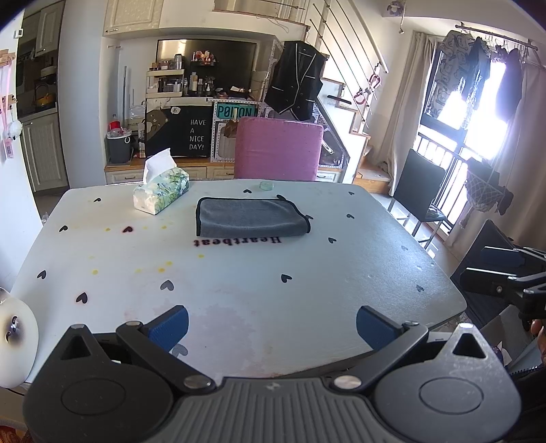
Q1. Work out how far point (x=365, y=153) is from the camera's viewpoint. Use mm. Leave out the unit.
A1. 2910

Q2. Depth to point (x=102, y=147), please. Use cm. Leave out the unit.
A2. 177.2

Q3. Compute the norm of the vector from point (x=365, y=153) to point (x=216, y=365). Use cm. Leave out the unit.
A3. 316.2

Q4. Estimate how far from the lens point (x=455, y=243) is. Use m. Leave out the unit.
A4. 2.178

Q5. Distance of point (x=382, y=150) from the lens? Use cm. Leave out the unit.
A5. 299.5

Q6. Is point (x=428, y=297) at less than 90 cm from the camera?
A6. yes

